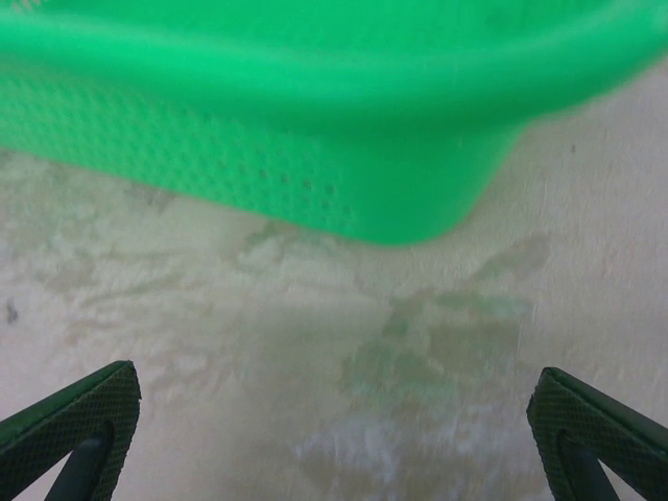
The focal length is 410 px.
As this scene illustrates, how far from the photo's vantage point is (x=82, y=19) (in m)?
0.292

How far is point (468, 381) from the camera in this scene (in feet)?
0.421

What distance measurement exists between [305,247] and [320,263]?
0.033ft

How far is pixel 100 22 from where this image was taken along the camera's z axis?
288 mm

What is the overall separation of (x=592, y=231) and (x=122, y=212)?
0.645 feet

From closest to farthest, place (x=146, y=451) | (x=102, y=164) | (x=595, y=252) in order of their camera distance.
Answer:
(x=146, y=451)
(x=595, y=252)
(x=102, y=164)

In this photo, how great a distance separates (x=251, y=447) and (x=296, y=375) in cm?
2.5

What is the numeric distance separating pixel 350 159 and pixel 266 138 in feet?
0.079

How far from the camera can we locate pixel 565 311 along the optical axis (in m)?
0.137

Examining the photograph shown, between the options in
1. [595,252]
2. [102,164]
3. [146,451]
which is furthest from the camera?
[102,164]

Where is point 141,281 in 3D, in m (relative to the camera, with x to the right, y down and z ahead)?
(-0.076, 0.013, 0.164)

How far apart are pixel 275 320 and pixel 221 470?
4.9 cm

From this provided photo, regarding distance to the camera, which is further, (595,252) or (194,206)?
(194,206)

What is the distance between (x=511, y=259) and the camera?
0.494 ft

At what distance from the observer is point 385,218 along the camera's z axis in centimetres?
13.6

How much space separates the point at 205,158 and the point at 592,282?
0.456 feet

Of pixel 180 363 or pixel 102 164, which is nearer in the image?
pixel 180 363

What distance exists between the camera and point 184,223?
179 millimetres

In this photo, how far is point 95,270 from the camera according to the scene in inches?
6.69

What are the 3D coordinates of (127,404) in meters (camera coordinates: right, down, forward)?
(-0.047, 0.036, 0.094)

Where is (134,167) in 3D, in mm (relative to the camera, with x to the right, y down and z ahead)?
(-80, -32, 165)

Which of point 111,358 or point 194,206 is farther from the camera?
point 194,206

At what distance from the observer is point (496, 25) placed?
23.0 centimetres
